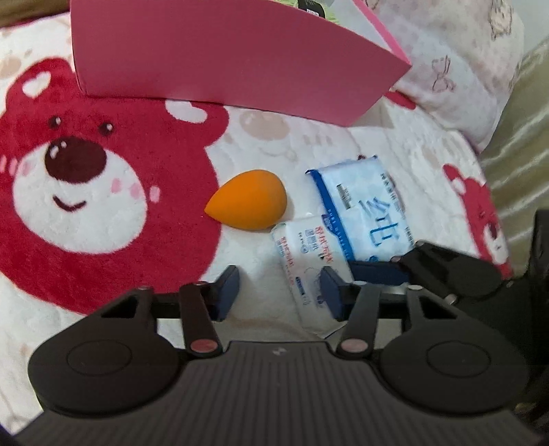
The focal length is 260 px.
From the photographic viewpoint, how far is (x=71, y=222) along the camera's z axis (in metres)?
0.124

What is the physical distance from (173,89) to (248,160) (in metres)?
0.091

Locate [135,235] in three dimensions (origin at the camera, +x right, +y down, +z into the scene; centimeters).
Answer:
(-8.9, 1.4, 14.3)

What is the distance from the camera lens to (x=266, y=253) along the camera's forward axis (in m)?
0.177

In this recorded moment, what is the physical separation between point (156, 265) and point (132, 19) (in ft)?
0.537

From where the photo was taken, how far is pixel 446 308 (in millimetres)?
72

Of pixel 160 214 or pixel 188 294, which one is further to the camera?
pixel 160 214

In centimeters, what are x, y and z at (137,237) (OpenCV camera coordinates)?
(-8.8, 1.5, 14.3)

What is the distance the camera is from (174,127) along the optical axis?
0.611 feet

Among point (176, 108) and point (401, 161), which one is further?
point (401, 161)

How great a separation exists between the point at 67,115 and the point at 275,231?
0.197m

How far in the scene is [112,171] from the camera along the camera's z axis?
15.0cm

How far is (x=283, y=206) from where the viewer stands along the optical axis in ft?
0.580

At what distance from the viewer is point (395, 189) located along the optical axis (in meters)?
0.263

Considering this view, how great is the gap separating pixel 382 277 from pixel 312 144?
138 millimetres

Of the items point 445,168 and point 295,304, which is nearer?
point 295,304

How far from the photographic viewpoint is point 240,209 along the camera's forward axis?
16.2cm

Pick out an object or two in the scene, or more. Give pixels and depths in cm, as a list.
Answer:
- small tissue pack (309,261): 17.7 cm
